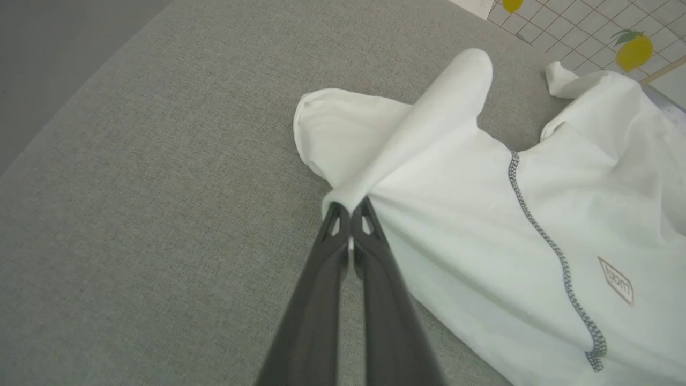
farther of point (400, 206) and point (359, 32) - Point (359, 32).
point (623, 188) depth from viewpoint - 23.7 cm.
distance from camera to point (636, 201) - 22.2 cm.
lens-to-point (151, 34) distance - 23.7 cm.
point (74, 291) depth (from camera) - 16.5 cm.
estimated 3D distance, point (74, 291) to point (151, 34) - 22.2 cm.
